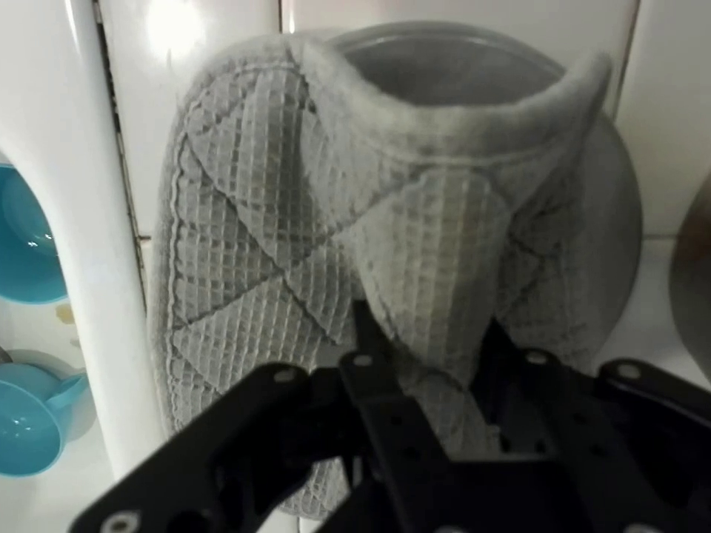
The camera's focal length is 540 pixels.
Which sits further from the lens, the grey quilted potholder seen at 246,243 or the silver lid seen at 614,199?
silver lid

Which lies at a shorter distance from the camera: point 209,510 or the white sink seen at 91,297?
point 209,510

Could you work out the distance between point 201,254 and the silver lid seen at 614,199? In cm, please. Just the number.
13.8

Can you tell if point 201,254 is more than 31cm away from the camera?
no

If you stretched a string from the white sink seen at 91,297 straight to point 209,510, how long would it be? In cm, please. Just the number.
14.6

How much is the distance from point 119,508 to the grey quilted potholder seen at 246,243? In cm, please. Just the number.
9.0

